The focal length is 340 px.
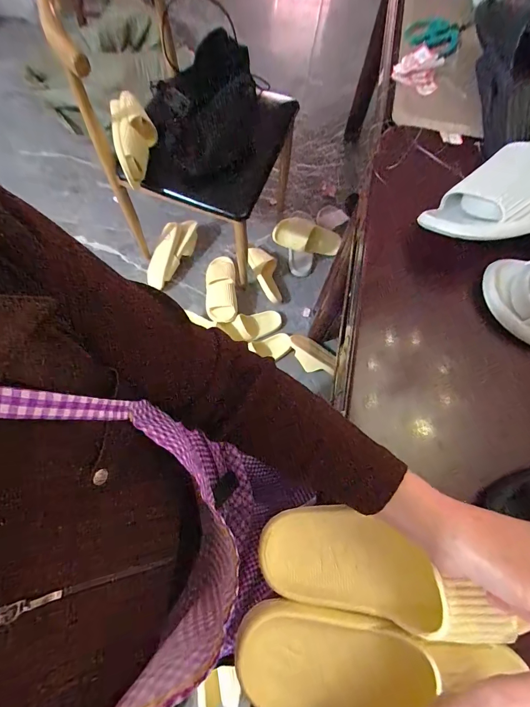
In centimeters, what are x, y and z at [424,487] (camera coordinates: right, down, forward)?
(11.8, 10.0, 25.3)

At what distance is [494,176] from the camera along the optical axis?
1.368 feet

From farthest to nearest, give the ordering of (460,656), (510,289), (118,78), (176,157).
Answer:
(118,78) > (176,157) > (510,289) > (460,656)

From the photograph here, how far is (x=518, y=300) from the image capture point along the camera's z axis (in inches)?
15.79

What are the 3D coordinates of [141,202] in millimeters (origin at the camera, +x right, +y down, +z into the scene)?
(-493, -604, 1355)

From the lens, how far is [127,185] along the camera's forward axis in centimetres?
93.6

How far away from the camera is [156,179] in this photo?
40.08 inches

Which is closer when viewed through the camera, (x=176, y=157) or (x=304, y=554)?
(x=304, y=554)

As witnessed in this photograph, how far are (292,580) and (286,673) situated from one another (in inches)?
2.65

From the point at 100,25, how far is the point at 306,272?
1339mm

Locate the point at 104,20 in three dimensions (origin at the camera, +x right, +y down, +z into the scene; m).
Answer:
(-0.644, -1.337, 1.364)

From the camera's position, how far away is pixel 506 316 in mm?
408

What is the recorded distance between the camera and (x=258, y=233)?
142.9 cm

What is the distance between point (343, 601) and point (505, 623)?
0.413 feet

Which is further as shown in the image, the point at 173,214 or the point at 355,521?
the point at 173,214

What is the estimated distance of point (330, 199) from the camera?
4.487 feet

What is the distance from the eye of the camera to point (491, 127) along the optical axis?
21.26 inches

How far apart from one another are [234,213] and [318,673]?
3.001 feet

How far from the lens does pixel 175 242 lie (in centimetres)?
125.7

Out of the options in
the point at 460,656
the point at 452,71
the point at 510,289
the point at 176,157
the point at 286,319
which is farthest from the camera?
the point at 286,319

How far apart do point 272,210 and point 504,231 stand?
3.640 ft

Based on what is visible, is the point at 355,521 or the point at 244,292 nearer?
the point at 355,521

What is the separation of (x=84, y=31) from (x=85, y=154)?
0.507 meters
